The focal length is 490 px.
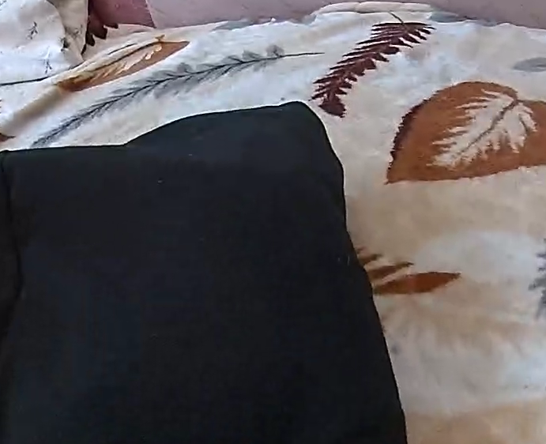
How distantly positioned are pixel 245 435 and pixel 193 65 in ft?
1.275

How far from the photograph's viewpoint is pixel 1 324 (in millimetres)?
139

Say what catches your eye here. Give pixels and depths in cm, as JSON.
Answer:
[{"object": "black pants", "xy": [129, 331], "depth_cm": 13.4}]

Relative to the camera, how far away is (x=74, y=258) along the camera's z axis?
15.0 cm

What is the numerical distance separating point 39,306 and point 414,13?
50.1 cm

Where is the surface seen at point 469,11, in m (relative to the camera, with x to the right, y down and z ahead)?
(0.238, -0.256, 0.504)

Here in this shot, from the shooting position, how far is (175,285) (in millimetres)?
142

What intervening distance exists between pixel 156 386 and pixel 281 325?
0.130ft

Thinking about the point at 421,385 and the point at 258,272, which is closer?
the point at 258,272

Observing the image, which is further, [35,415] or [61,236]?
[61,236]

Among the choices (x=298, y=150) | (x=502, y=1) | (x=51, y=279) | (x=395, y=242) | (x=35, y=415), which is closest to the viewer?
(x=35, y=415)

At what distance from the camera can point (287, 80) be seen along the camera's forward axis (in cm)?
38.4

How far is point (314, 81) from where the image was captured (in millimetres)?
372

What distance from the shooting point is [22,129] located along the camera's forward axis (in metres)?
0.409

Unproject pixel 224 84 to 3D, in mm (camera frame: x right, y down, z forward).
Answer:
(-35, -115, 394)

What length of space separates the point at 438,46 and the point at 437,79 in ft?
0.257

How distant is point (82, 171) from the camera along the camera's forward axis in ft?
0.544

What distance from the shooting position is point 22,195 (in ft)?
0.516
